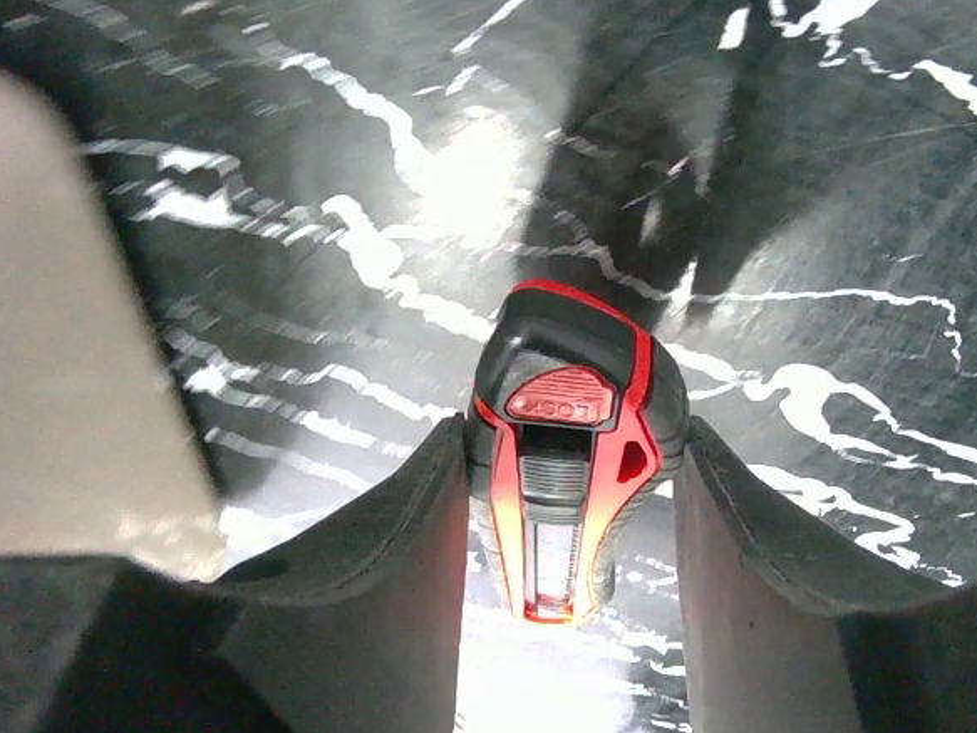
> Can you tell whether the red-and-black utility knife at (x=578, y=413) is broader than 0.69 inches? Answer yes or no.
Yes.
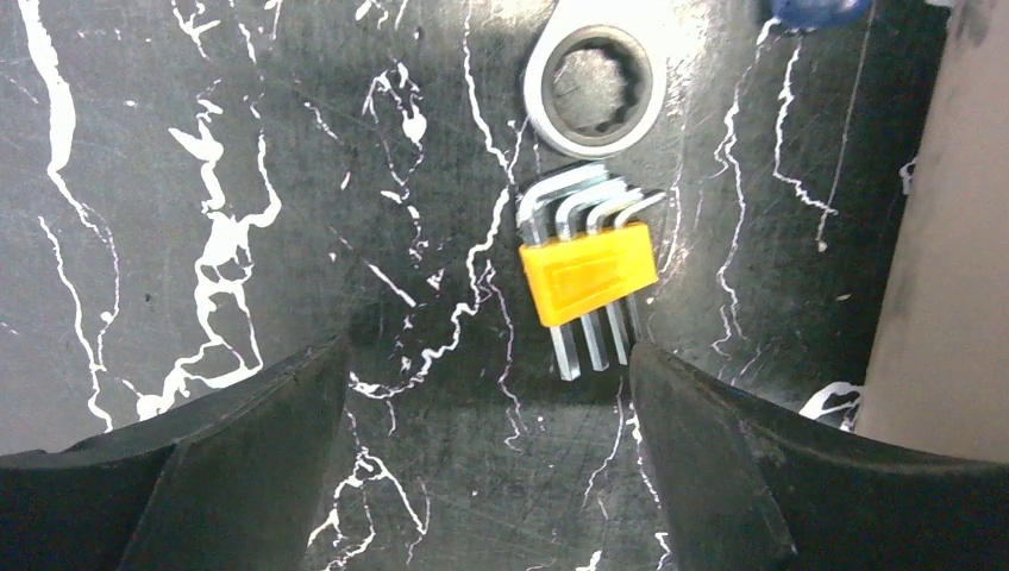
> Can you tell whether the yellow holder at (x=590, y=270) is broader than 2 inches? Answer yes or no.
No.
